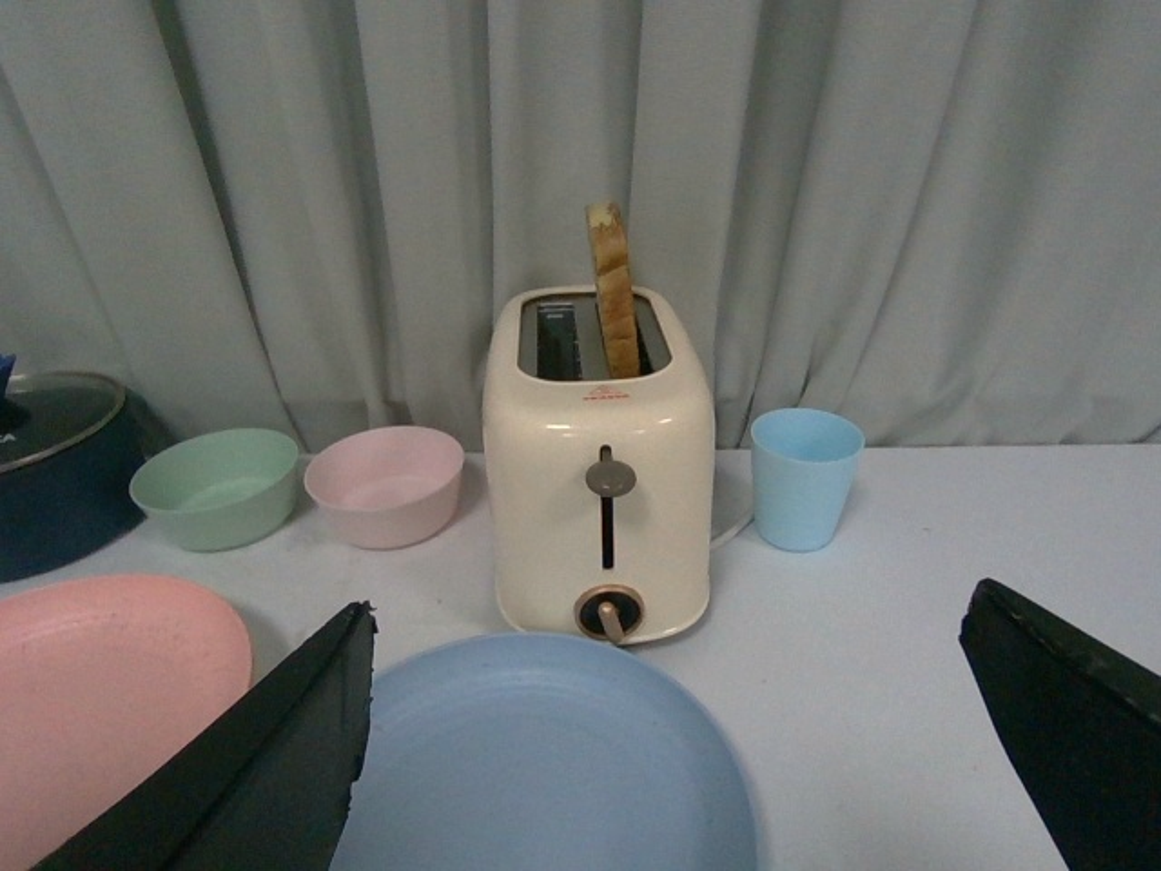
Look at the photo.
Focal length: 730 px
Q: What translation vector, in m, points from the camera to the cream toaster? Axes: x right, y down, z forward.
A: [0.009, 0.009, 0.357]
